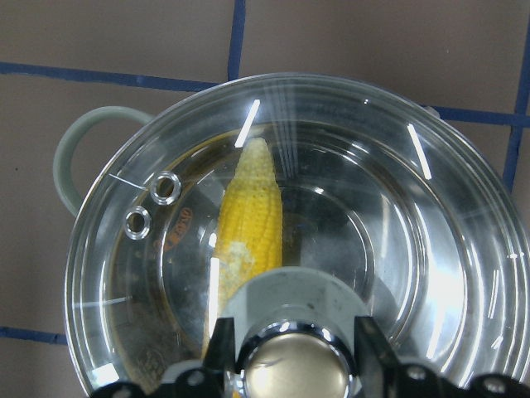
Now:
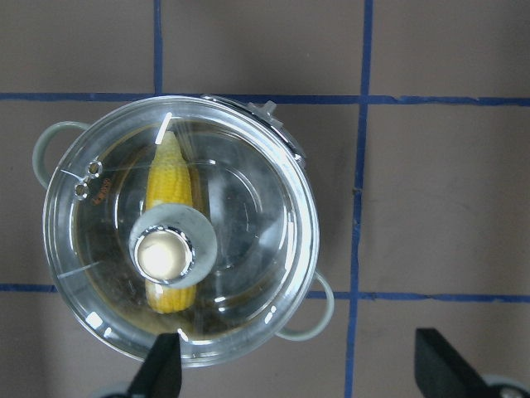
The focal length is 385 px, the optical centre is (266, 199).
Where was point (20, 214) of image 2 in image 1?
[21, 232]
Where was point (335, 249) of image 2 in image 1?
hidden
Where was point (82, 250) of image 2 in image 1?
[116, 313]
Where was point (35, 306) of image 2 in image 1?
[28, 360]
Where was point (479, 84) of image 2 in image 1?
out of view
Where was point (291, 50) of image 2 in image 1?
[423, 41]
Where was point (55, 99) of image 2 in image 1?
[87, 80]
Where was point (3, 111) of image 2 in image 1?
[14, 89]
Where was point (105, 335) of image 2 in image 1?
out of view
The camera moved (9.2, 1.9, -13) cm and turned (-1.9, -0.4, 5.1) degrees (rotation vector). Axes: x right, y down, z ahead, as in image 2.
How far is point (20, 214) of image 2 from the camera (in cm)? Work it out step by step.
In image 1: (21, 232)
Lens distortion: small
Corrected for the turn = (21, 232) rotated by (1.9, 0.4, -5.1) degrees = (29, 240)
Parallax in y = 240 - 214 = 26 px
Pixels from centre = 240 - 199 = 41 px
Depth = (focal length * move down - pixels from centre * move ahead) / parallax = (385 * 1.9 - 41 * (-13)) / 26 = (731.5 - (-533)) / 26 = 1264.5 / 26 = 48.6 cm
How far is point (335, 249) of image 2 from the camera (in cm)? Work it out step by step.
In image 1: hidden, so can't triangulate
Depth ~ 47.2 cm
